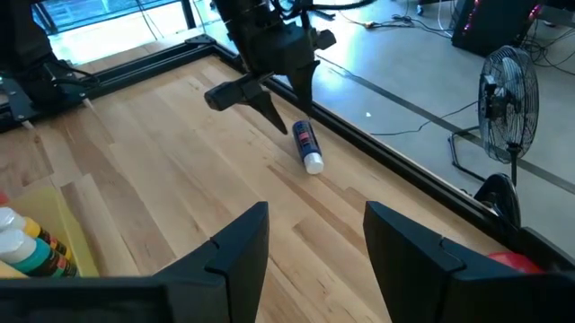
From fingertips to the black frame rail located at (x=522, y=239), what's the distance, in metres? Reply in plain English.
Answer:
About 0.343 meters from the black frame rail located at (x=522, y=239).
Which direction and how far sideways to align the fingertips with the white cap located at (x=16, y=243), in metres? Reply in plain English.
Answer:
Looks like 0.272 meters left.
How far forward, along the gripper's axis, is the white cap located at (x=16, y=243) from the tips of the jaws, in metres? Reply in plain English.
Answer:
Approx. 0.130 meters.
